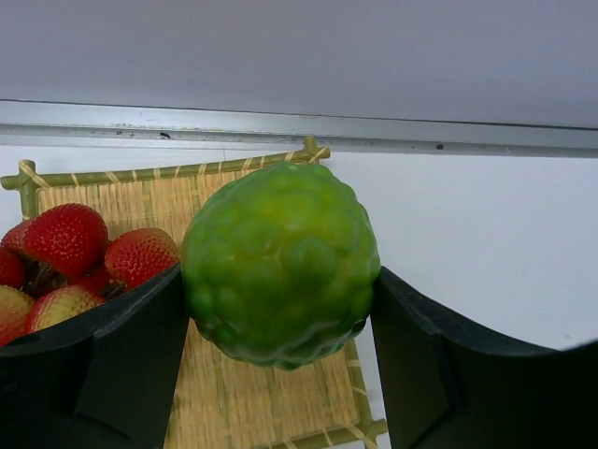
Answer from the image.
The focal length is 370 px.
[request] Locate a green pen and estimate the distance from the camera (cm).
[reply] not visible
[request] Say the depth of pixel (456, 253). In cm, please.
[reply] roughly 31.1 cm
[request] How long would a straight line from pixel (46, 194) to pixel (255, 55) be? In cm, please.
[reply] roughly 17.2 cm
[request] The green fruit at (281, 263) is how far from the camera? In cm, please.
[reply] roughly 10.4 cm
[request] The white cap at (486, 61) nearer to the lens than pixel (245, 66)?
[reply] not in frame
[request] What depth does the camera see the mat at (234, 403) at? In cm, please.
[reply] roughly 24.5 cm
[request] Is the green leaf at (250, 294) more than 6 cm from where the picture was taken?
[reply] no green leaf in this image
